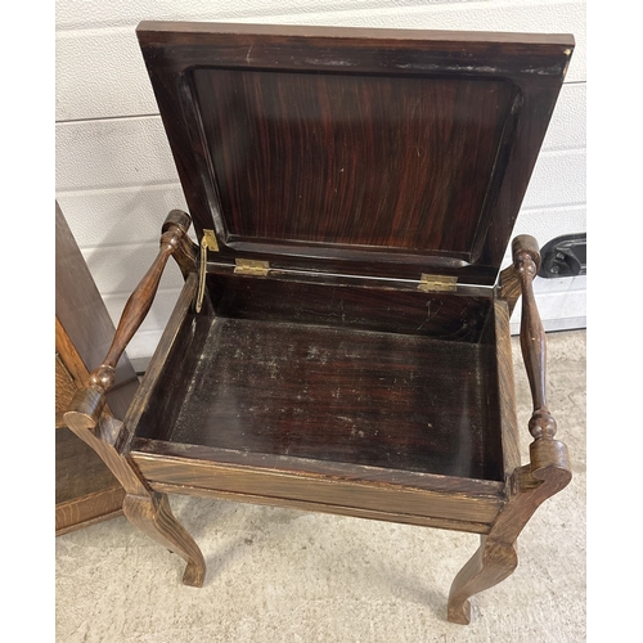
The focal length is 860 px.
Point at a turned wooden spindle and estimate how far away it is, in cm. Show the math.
Position in the image: (130, 323)
Endpoints: (79, 421), (184, 212)
Size in the image = sqrt((184 - 79)^2 + (421 - 212)^2) = 234 px
True size ≈ 30.0 cm
Distance = focal length * true size / size in the image = 860 * 30.0 / 234 = 110.3 cm
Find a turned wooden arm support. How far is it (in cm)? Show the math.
Position in the image: (538, 365)
Endpoints: (522, 237), (548, 476)
Size in the image = sqrt((548 - 522)^2 + (476 - 237)^2) = 240 px
True size ≈ 29.6 cm
Distance = focal length * true size / size in the image = 860 * 29.6 / 240 = 106.1 cm
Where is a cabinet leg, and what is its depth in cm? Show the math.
Position in the image: (166, 531)
Endpoints: (133, 494), (203, 578)
Size in the image = sqrt((203 - 133)^2 + (578 - 494)^2) = 109 px
True size ≈ 14.8 cm
Distance = focal length * true size / size in the image = 860 * 14.8 / 109 = 116.8 cm
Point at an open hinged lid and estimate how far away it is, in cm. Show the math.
Position in the image: (354, 142)
Endpoints: (165, 126), (535, 153)
Size in the image = sqrt((535 - 165)^2 + (153 - 126)^2) = 371 px
True size ≈ 45.5 cm
Distance = focal length * true size / size in the image = 860 * 45.5 / 371 = 105.5 cm
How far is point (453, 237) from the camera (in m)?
1.15
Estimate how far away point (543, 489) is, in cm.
96.2
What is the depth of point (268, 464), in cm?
101.4
